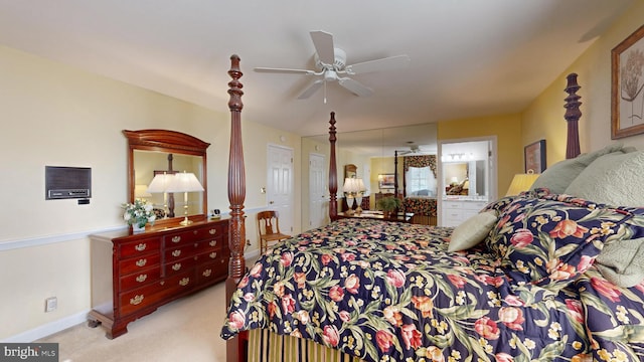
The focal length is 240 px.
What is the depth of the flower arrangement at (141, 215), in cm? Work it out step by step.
Edge pixels: (122, 215), (155, 215)
Actual span ≈ 34.0 cm
Span in the image = 155 - 122 = 33 px
Depth = focal length * actual span / span in the image = 240 * 34.0 / 33 = 247.3 cm
